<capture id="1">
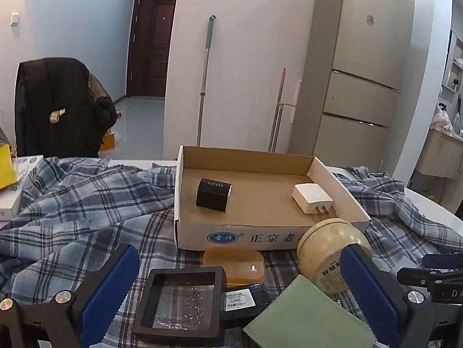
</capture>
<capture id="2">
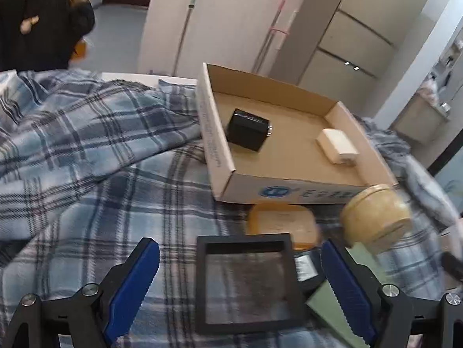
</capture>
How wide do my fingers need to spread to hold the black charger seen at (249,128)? 1.7 in
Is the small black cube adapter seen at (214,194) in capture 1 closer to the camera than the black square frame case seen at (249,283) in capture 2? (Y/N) N
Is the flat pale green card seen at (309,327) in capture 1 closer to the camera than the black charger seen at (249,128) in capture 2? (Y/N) Y
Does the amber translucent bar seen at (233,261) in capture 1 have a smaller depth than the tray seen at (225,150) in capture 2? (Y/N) N
